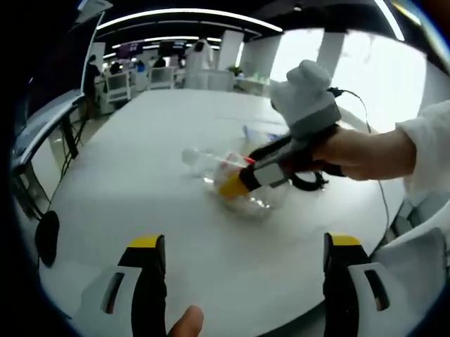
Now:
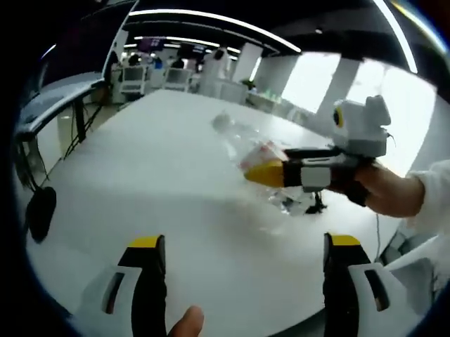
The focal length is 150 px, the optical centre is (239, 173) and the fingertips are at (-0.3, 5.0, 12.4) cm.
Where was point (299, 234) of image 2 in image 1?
[301, 215]
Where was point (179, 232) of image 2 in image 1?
[177, 232]
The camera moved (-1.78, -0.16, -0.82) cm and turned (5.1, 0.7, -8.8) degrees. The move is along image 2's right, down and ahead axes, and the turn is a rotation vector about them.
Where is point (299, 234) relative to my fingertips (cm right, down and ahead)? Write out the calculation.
Match in image 1: (301, 215)
Lens distortion: too large to triangulate
Depth ≈ 24.2 cm
Right of the camera ≈ 10.9 cm
Down from the camera ≈ 11.3 cm
Offset = (right, down, depth) - fingertips = (10.9, 11.3, 24.2) - (-0.3, 5.0, 12.4) = (11.2, 6.3, 11.8) cm
Is that point where the fingertips would close? no
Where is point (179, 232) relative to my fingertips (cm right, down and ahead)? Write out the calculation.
Match in image 1: (177, 232)
Lens distortion: too large to triangulate
Depth ≈ 17.8 cm
Right of the camera ≈ -8.0 cm
Down from the camera ≈ 7.9 cm
Offset = (right, down, depth) - fingertips = (-8.0, 7.9, 17.8) - (-0.3, 5.0, 12.4) = (-7.7, 2.9, 5.4) cm
Is that point where the fingertips would close? no
